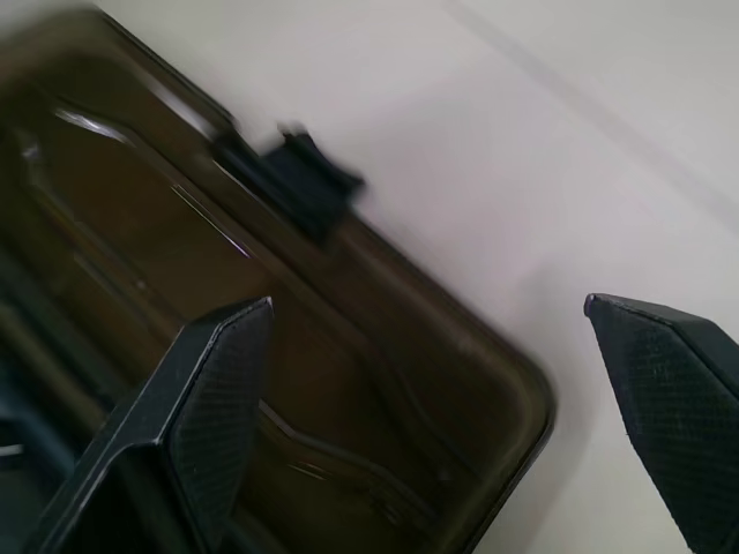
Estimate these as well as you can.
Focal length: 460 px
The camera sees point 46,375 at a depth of 4.5 in.
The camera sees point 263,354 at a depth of 3.9 in.
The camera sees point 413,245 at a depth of 5.6 in.
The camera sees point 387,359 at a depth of 5.1 in.
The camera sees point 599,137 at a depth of 6.6 in.
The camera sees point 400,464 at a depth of 4.5 in.
